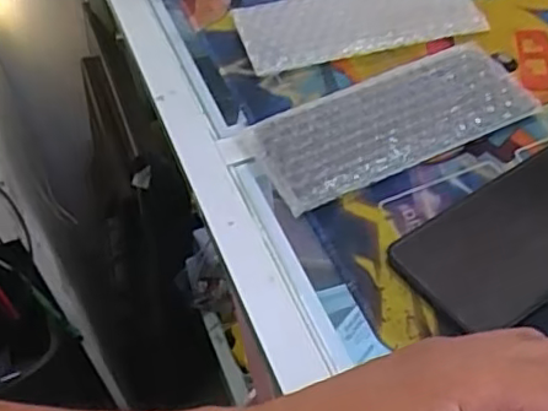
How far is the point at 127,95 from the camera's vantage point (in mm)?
1357

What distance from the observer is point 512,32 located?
0.508 meters

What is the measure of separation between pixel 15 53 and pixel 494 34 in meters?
1.142

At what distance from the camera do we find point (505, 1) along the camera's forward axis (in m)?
0.543

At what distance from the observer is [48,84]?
1.418m

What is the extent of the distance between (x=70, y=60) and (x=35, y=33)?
0.257 ft

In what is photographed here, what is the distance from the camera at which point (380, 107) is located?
0.456 meters

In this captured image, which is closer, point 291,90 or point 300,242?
point 300,242

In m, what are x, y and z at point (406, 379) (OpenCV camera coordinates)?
(0.046, 0.060, 0.248)

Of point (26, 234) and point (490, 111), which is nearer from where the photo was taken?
point (490, 111)

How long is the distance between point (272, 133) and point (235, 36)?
11.6 centimetres

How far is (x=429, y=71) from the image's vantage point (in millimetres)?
478

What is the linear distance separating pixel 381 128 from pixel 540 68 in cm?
12.6

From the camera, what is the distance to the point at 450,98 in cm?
45.2

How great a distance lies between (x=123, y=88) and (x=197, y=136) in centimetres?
90.6

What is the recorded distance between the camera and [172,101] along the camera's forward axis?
0.516 meters

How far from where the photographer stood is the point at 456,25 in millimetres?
510

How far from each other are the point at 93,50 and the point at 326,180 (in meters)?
1.025

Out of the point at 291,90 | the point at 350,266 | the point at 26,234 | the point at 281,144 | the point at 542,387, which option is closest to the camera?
the point at 542,387

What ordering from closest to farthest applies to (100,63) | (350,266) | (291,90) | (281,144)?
(350,266)
(281,144)
(291,90)
(100,63)

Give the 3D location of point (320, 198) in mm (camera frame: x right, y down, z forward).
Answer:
(27, -4, 420)

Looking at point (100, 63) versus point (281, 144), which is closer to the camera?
point (281, 144)

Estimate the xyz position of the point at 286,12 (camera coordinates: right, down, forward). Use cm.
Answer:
(1.0, -14.0, 53.9)
